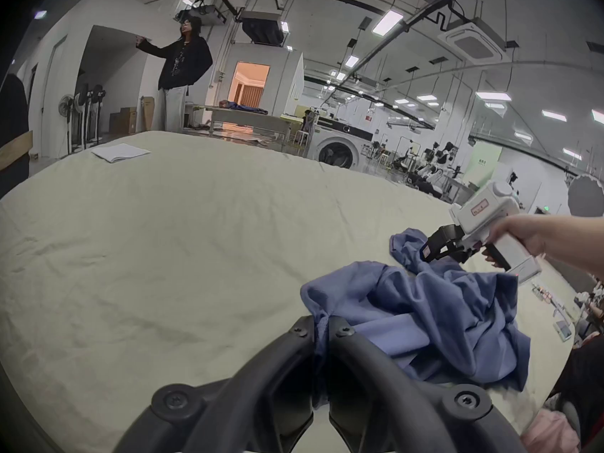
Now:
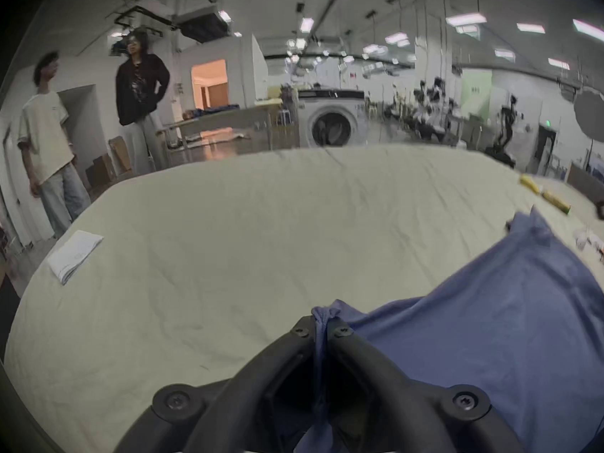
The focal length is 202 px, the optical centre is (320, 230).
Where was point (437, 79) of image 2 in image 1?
[450, 144]
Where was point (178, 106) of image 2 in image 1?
[213, 93]
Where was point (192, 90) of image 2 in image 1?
[230, 83]
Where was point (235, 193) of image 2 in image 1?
[250, 163]
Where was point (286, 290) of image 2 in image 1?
[265, 200]
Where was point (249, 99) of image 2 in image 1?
[277, 110]
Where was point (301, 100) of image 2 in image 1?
[318, 125]
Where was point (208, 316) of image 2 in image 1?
[221, 195]
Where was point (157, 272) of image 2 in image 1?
[193, 175]
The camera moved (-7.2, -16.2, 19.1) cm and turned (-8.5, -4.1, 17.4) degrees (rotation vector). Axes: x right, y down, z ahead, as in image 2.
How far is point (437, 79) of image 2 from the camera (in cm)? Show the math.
Same point in image 1: (450, 144)
Lens distortion: too large to triangulate
Depth ≈ 325.5 cm
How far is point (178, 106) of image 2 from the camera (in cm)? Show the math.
Same point in image 1: (213, 93)
Lens distortion: too large to triangulate
Depth ≈ 422.0 cm
